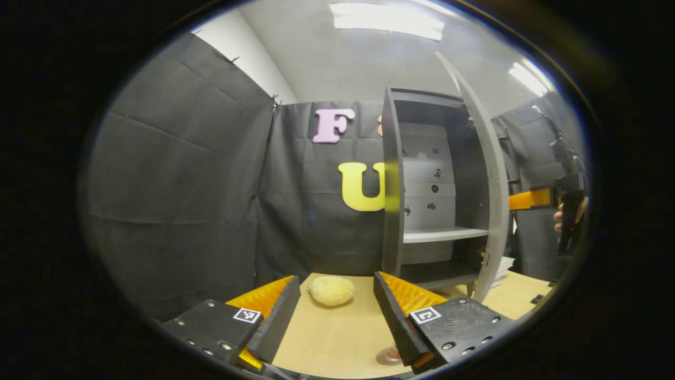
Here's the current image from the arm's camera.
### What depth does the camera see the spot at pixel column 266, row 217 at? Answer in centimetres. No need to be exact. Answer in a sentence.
The distance between the lens and the spot at pixel column 266, row 217 is 98 cm.

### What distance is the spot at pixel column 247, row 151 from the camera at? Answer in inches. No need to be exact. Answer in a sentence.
In camera coordinates, the spot at pixel column 247, row 151 has a depth of 36 in.

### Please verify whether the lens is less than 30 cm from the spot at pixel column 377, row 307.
No

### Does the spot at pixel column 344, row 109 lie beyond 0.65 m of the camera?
Yes

